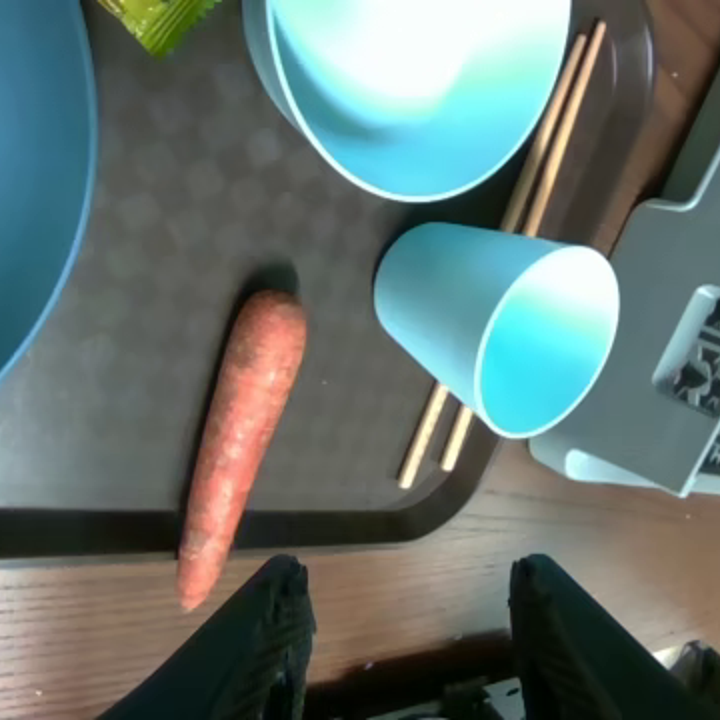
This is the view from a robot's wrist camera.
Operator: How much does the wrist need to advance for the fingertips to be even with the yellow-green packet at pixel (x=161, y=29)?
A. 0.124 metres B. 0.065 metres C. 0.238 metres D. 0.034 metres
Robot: A. 0.124 metres
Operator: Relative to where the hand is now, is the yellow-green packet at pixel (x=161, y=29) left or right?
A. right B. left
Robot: B. left
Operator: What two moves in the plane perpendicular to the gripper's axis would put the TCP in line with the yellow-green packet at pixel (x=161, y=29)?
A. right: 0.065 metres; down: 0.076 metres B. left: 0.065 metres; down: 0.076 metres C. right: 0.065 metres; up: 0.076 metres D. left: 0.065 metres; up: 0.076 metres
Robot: D. left: 0.065 metres; up: 0.076 metres
